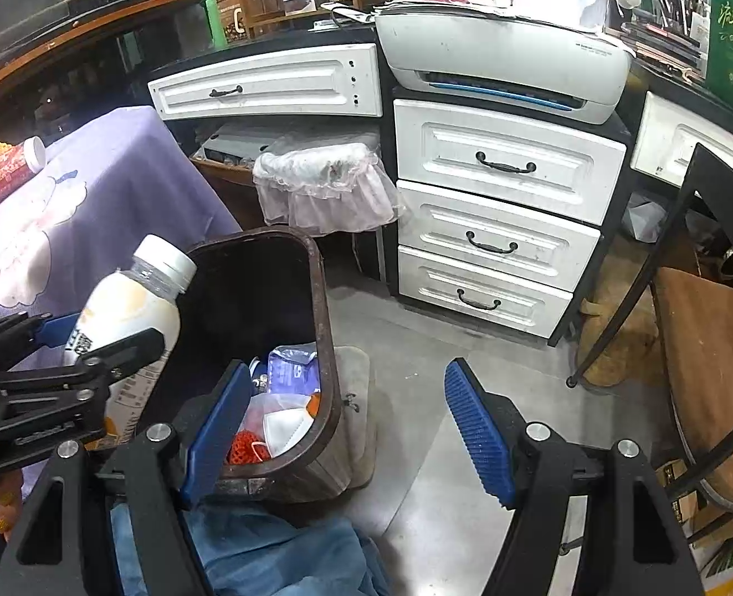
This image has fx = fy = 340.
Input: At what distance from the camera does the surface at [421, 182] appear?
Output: It's about 25.6 inches away.
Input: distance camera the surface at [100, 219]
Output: The surface at [100, 219] sits about 9.2 inches away.
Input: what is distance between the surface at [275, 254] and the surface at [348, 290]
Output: Roughly 23.6 inches in a straight line.
